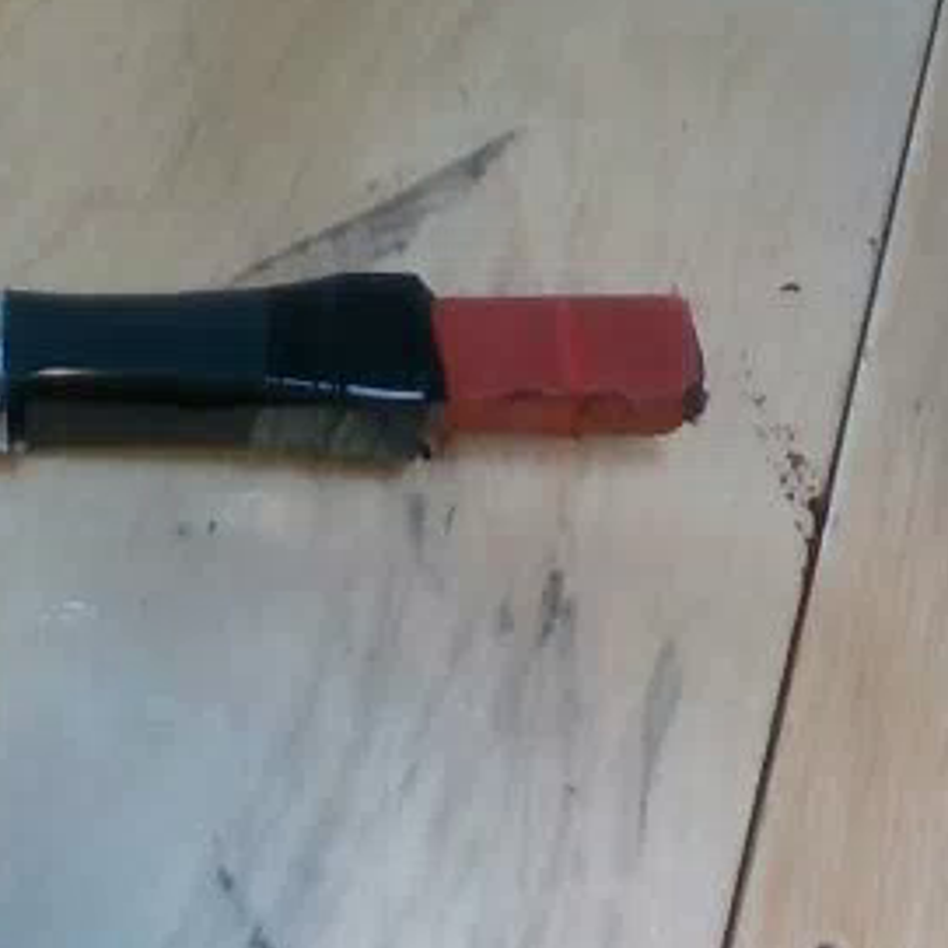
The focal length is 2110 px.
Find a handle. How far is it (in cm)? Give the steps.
Pixel: (313, 365)
Opposite edges: (5, 367), (439, 367)
Apparent size = 439 - 5 = 434 px
Real size ≈ 7.0 cm
Distance = focal length · real size / apparent size = 2110 · 7.0 / 434 = 34.0 cm
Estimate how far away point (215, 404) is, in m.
0.346
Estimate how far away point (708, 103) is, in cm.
42.5
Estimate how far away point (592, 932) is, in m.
0.342
